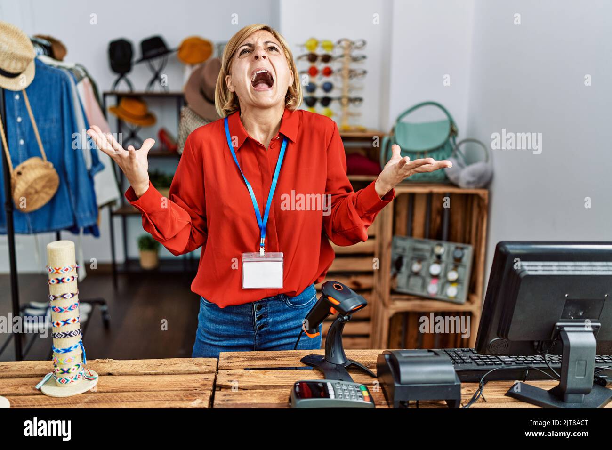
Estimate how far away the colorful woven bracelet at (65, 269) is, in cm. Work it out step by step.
Edges: (47, 268), (78, 270)
Real size ≈ 7.1 cm
Apparent size = sqrt((78 - 47)^2 + (270 - 268)^2) = 31 px
Focal length ≈ 510 px
Depth = focal length * real size / apparent size = 510 * 7.1 / 31 = 116.8 cm
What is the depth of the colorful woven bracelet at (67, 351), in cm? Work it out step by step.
Edges: (52, 352), (85, 352)
Real size ≈ 7.6 cm
Apparent size = 85 - 52 = 33 px
Depth = focal length * real size / apparent size = 510 * 7.6 / 33 = 117.5 cm
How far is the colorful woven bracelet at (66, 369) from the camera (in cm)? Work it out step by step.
Edges: (53, 370), (83, 369)
Real size ≈ 7.0 cm
Apparent size = sqrt((83 - 53)^2 + (370 - 369)^2) = 30 px
Depth = focal length * real size / apparent size = 510 * 7.0 / 30 = 119.0 cm
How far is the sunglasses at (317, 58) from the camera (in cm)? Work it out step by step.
Edges: (296, 58), (333, 58)
Real size ≈ 23.7 cm
Apparent size = 333 - 296 = 37 px
Depth = focal length * real size / apparent size = 510 * 23.7 / 37 = 326.7 cm
